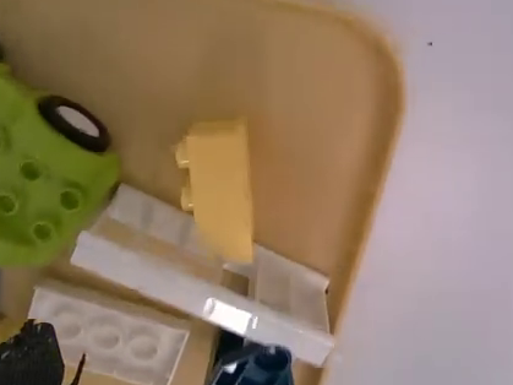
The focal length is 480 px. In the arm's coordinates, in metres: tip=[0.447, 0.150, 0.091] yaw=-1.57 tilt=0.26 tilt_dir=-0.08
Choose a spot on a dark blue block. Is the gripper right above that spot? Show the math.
Dark blue block: pixel (251, 379)
Going straight down, the gripper lands at: (281, 207)
Error right in the picture ≈ -0.013 m
Error up in the picture ≈ -0.064 m
Picture right, in the arm's axes = (cos(yaw), sin(yaw)) = (cos(-1.57), sin(-1.57)) = (0.001, -1.000)
Picture up, in the arm's axes = (-sin(yaw), cos(yaw)) = (1.000, 0.001)
Move = error right × picture right + error up × picture up = -0.013 × (0.001, -1.000) + (-0.064) × (1.000, 0.001) = (-0.064, 0.013) m
Target = tip + move = (0.447, 0.150) + (-0.064, 0.013) = (0.383, 0.163) m
Distance to move = √((-0.064)² + 0.013²) = 0.065 m
Lined up (within 0.02 m)? 0.065 ≥ 0.02, so no
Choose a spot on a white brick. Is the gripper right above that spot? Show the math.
White brick: pixel (109, 335)
Going straight down, the gripper lands at: (281, 207)
Error right in the picture ≈ -0.075 m
Error up in the picture ≈ -0.055 m
Picture right, in the arm's axes = (cos(yaw), sin(yaw)) = (cos(-1.57), sin(-1.57)) = (0.001, -1.000)
Picture up, in the arm's axes = (-sin(yaw), cos(yaw)) = (1.000, 0.001)
Move = error right × picture right + error up × picture up = -0.075 × (0.001, -1.000) + (-0.055) × (1.000, 0.001) = (-0.055, 0.075) m
Target = tip + move = (0.447, 0.150) + (-0.055, 0.075) = (0.392, 0.225) m
Distance to move = √((-0.055)² + 0.075²) = 0.093 m
Lined up (within 0.02 m)? 0.093 ≥ 0.02, so no
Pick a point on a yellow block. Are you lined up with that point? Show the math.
Yellow block: pixel (218, 186)
Going straight down, the gripper lands at: (281, 207)
Error right in the picture ≈ -0.023 m
Error up in the picture ≈ 0.015 m
Picture right, in the arm's axes = (cos(yaw), sin(yaw)) = (cos(-1.57), sin(-1.57)) = (0.001, -1.000)
Picture up, in the arm's axes = (-sin(yaw), cos(yaw)) = (1.000, 0.001)
Move = error right × picture right + error up × picture up = -0.023 × (0.001, -1.000) + 0.015 × (1.000, 0.001) = (0.015, 0.023) m
Target = tip + move = (0.447, 0.150) + (0.015, 0.023) = (0.462, 0.173) m
Distance to move = √(0.015² + 0.023²) = 0.027 m
Lined up (within 0.02 m)? 0.027 ≥ 0.02, so no
